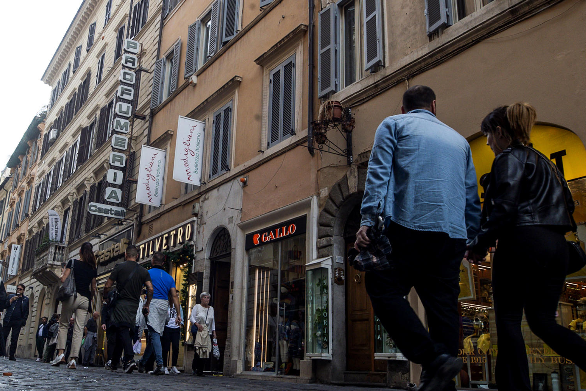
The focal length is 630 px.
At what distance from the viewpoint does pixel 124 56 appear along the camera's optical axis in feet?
64.6

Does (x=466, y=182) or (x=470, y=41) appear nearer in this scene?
(x=466, y=182)

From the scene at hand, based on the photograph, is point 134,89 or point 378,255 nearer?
point 378,255

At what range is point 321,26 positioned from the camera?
37.7ft

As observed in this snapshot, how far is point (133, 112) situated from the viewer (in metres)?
19.4

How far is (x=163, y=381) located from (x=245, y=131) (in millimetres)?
7149

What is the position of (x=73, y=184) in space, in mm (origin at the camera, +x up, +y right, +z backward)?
(461, -8821, -24604)

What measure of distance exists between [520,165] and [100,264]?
1805cm

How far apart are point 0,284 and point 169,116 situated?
25.8ft

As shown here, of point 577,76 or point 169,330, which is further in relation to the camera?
point 169,330

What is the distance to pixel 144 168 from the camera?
52.0 feet

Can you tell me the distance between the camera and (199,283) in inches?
530

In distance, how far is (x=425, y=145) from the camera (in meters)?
4.05

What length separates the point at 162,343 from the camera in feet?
36.4

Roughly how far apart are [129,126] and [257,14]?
685cm

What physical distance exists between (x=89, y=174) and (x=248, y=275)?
1239cm

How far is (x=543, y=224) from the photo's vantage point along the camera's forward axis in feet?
12.0

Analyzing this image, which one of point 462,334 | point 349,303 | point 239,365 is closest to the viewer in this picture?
point 462,334

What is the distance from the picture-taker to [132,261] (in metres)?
9.17

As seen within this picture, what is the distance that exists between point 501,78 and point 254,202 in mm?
5587

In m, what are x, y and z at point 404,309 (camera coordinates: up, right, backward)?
(-0.67, 0.64, -3.76)

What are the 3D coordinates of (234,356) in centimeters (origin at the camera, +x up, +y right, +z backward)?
(-308, -115, -1199)

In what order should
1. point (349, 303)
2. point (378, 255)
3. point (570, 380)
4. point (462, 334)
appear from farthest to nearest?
point (349, 303) → point (462, 334) → point (570, 380) → point (378, 255)
